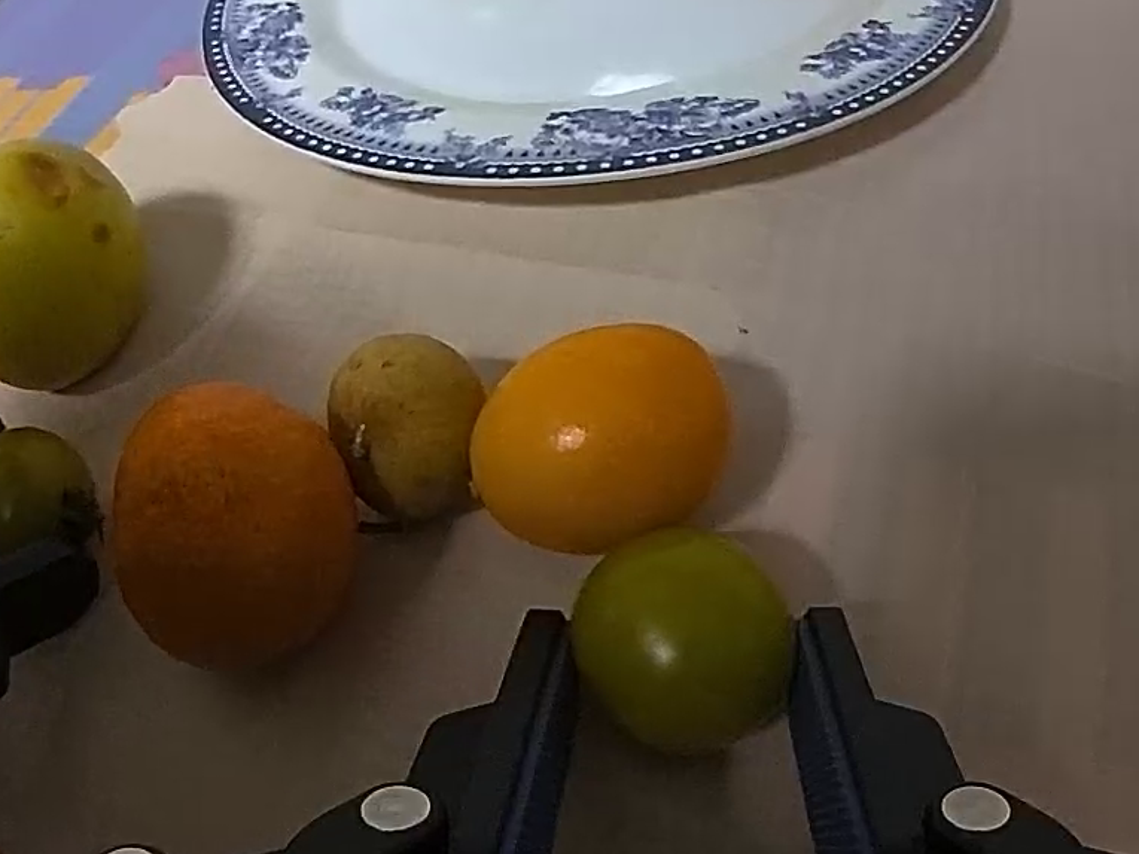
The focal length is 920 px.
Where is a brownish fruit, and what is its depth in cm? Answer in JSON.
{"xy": [404, 445], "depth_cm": 12.7}
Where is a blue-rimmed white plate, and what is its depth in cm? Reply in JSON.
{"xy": [609, 125], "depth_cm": 17.9}
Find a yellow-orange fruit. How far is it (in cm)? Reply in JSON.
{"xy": [597, 438], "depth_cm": 12.0}
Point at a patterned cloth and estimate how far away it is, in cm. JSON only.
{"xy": [1114, 334], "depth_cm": 15.8}
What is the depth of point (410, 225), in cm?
17.9
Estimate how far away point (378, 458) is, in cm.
12.7
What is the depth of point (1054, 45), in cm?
21.1
